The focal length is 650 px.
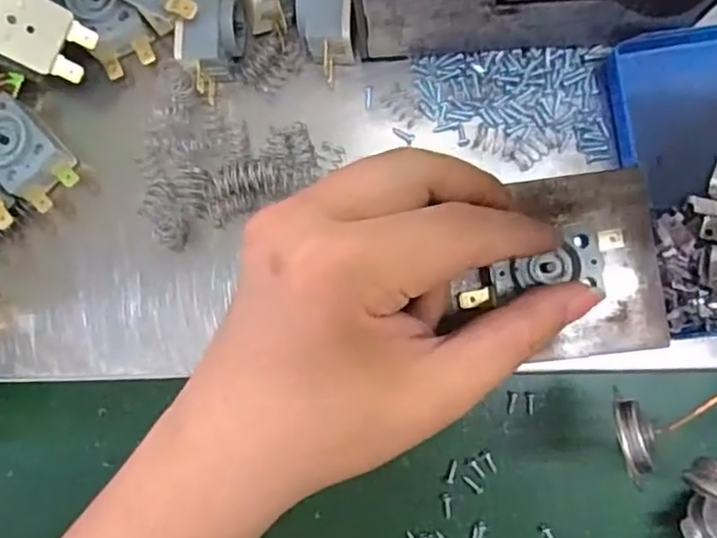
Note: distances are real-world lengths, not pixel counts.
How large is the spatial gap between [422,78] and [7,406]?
232mm

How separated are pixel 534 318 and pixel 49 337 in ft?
0.634

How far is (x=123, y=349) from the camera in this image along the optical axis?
0.860 feet

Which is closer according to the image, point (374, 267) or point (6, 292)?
point (374, 267)

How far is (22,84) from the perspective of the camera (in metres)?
0.271

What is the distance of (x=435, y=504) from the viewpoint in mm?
275

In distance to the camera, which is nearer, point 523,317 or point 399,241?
point 399,241

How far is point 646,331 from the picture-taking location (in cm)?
22.8

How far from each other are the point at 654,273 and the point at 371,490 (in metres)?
0.142

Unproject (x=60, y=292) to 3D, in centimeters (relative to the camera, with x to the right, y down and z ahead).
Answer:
(-12.5, 1.0, 26.6)

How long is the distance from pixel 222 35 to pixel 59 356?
0.481 feet

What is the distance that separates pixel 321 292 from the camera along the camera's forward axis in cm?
16.8

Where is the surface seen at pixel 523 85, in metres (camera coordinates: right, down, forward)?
(0.065, -0.073, 0.258)

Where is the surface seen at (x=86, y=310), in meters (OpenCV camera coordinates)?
(-0.112, 0.017, 0.263)

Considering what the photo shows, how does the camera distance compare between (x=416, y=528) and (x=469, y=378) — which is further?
(x=416, y=528)

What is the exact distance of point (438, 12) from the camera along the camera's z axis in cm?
22.2

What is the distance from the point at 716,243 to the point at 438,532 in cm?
15.8

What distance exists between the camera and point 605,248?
0.230 metres

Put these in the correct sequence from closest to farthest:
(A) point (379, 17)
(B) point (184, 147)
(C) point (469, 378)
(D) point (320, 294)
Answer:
1. (D) point (320, 294)
2. (C) point (469, 378)
3. (A) point (379, 17)
4. (B) point (184, 147)

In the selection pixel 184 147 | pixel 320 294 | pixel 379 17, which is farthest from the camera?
pixel 184 147

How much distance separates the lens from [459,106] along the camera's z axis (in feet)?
0.851

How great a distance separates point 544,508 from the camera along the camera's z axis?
27.3 centimetres
